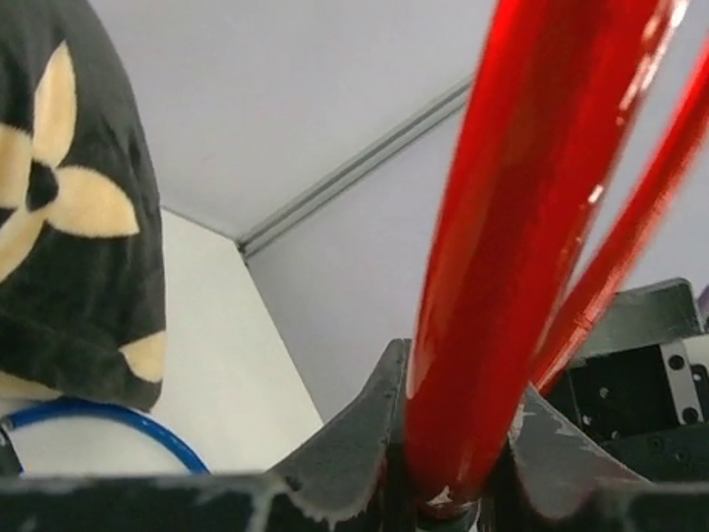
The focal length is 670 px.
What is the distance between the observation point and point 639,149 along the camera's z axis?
3.053ft

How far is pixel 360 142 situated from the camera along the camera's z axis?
1042 millimetres

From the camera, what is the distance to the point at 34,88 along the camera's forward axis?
420mm

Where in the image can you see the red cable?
(539, 174)

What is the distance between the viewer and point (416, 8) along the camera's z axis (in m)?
0.85

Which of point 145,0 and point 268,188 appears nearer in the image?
point 145,0

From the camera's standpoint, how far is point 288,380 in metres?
0.91

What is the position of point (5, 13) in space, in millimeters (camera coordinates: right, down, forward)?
(-192, -142, 406)

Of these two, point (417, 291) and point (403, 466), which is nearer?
point (403, 466)

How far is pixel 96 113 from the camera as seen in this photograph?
0.47m

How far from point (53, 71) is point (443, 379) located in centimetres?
43.4

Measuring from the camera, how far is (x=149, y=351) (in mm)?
539

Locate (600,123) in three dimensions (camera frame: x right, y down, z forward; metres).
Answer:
(0.022, -0.013, 0.057)

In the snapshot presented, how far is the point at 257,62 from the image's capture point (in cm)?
82.0

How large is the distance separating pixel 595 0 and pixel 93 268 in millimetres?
462

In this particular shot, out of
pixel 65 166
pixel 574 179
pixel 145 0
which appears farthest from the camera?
pixel 145 0

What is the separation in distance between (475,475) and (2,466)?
43.3 cm

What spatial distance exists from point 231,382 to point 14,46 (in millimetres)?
462
